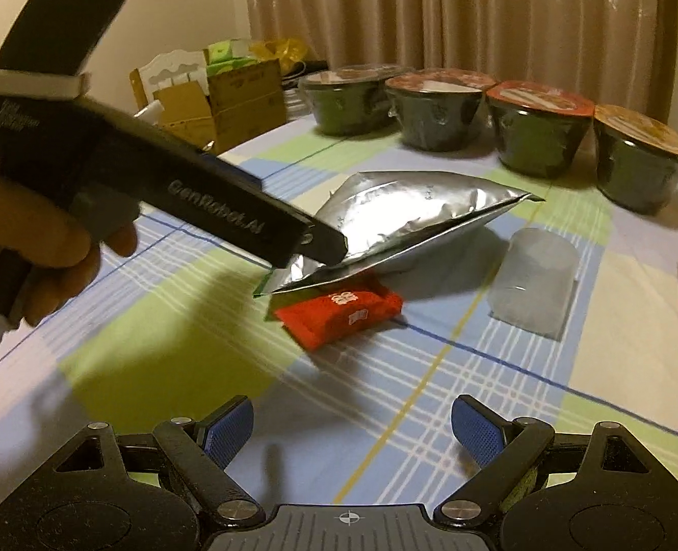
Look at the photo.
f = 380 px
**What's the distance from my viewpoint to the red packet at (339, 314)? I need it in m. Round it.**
0.21 metres

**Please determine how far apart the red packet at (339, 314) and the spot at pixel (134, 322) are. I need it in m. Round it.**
0.16 metres

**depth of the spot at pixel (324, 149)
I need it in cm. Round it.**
49 centimetres

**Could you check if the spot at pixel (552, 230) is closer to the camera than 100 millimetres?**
nope

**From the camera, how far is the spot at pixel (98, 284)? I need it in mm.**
298 millimetres

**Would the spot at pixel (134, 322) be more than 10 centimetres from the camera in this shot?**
yep

